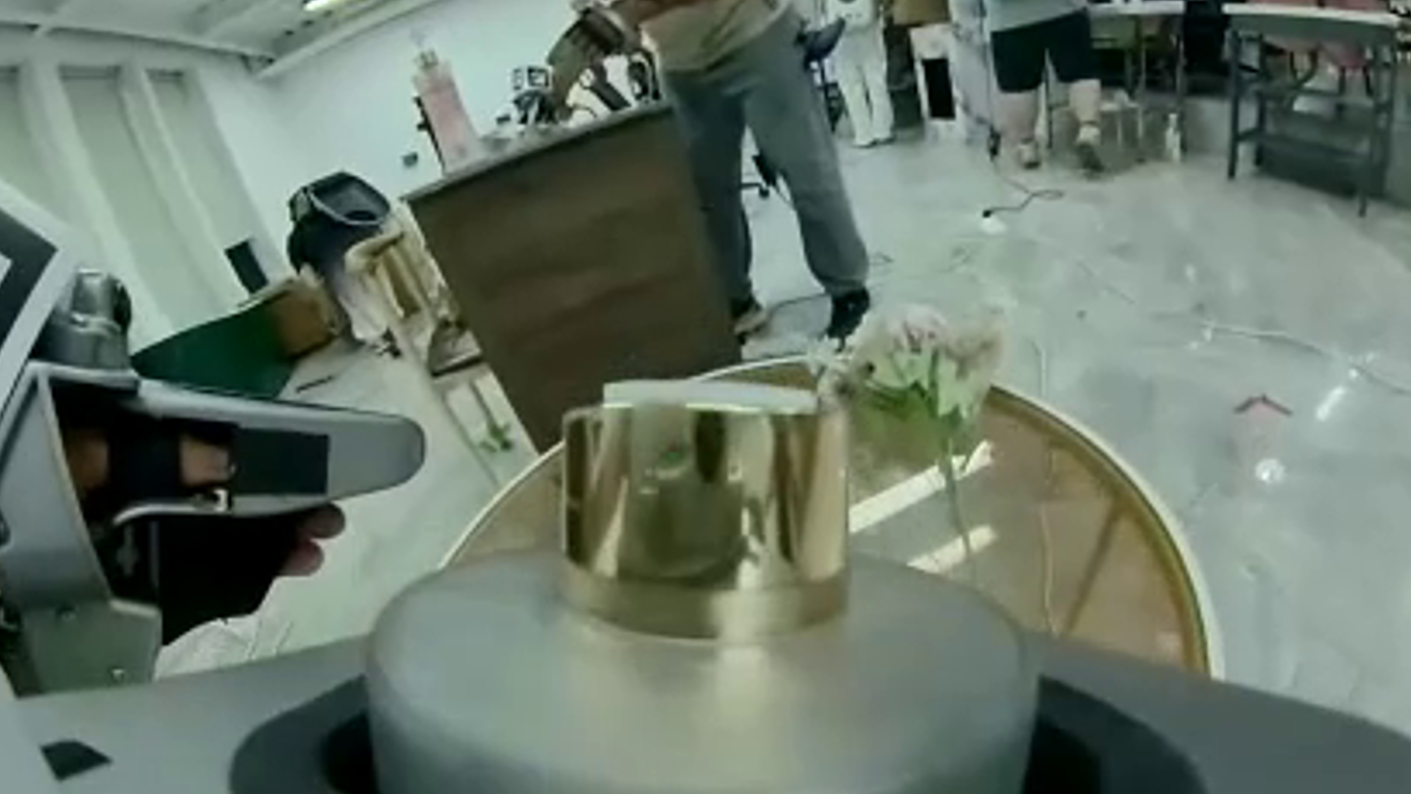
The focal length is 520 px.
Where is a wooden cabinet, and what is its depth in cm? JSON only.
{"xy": [598, 264], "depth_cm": 90.9}
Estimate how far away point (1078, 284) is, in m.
1.35
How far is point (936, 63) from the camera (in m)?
2.96
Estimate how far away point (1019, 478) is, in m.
0.40
